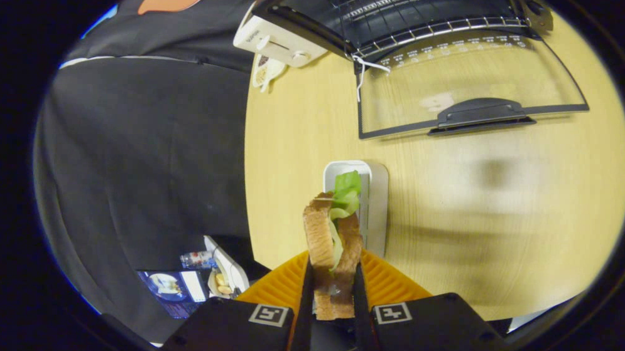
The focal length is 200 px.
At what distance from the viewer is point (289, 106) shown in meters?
0.418

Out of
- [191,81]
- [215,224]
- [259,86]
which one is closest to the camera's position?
[259,86]

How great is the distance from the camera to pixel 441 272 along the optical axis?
0.183 m

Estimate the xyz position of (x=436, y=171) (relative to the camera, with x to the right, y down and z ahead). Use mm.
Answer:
(143, -5, 203)

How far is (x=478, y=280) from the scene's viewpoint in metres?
0.143

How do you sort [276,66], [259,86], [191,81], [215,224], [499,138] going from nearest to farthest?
[499,138], [276,66], [259,86], [191,81], [215,224]

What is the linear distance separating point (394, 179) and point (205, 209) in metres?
1.027

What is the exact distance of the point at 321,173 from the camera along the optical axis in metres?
0.337

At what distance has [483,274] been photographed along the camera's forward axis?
0.458ft

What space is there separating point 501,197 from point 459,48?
22.9 centimetres

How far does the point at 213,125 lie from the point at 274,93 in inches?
21.71

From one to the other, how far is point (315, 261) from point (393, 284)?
0.049m

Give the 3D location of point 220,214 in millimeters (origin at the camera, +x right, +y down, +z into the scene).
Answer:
(-519, 246, 1034)

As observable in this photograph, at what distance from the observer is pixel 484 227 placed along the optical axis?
0.501 ft

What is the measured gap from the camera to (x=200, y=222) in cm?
97.6

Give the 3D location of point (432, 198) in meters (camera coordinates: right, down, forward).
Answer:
(0.139, 0.032, 0.205)

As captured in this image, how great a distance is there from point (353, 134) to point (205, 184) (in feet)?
2.969

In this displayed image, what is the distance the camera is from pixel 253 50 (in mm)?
278

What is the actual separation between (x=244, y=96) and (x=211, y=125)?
221mm

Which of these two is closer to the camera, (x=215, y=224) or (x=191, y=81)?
(x=191, y=81)

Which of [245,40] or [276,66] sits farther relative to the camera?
[276,66]

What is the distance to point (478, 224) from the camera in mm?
158

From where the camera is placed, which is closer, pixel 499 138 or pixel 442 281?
pixel 499 138
